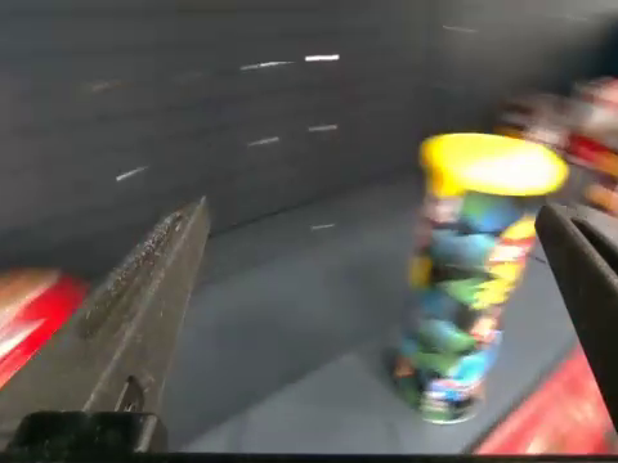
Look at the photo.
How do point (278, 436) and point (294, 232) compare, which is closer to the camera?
It looks like point (278, 436) is nearer.
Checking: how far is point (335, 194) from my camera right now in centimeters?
54.5 centimetres, roughly.
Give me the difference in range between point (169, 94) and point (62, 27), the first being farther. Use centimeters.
About 5.9 centimetres further away.
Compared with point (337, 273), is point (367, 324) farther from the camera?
no
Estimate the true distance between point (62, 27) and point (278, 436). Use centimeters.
Straight line: 33.3 centimetres.
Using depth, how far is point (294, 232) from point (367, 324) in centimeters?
My estimate is 15.6 centimetres.
